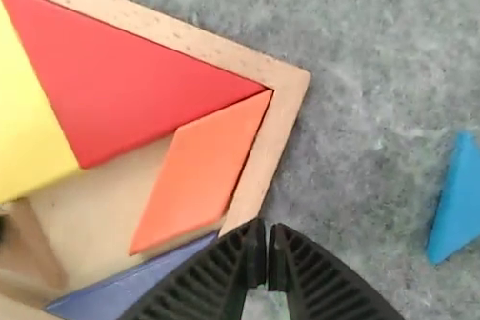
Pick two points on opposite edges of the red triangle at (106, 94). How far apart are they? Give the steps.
Actual span ~ 4.7 cm
Edge pixels: (80, 163), (131, 34)
Span in pixels = sqrt((131 - 80)**2 + (163 - 34)**2) = 139 px
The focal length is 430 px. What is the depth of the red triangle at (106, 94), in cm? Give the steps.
Distance from the camera = focal length * actual span / span in pixels = 430 * 4.7 / 139 = 14.5 cm
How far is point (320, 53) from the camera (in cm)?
15.3
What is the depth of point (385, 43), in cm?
15.3
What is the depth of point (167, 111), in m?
0.145
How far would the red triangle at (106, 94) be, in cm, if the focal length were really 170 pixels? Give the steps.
Distance from the camera = focal length * actual span / span in pixels = 170 * 4.7 / 139 = 5.7 cm
